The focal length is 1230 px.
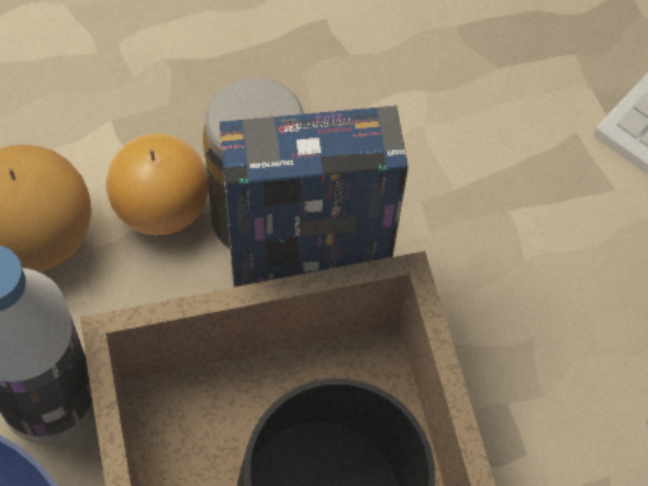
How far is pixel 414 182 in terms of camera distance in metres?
0.819

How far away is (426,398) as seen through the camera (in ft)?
2.373

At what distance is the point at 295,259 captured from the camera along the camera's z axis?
70.1 centimetres

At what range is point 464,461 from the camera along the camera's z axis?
0.651 meters

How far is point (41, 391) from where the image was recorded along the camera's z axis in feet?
2.154

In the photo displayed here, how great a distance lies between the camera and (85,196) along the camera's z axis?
75.2 centimetres

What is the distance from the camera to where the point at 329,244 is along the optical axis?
69.0cm

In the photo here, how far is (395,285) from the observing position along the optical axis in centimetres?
71.2

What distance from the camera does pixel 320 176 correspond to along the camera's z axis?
623 millimetres
